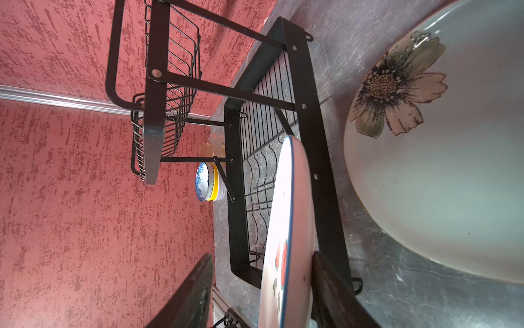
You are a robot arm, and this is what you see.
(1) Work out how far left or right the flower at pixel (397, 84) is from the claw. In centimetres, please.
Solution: right: 14.7
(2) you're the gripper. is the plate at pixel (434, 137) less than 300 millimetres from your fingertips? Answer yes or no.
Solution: Yes.
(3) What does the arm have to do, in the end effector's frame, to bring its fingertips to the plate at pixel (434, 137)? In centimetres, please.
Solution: right: 16.2, then up: 2.9, then forward: 9.4
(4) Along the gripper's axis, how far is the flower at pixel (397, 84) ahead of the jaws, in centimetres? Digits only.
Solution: 14.1
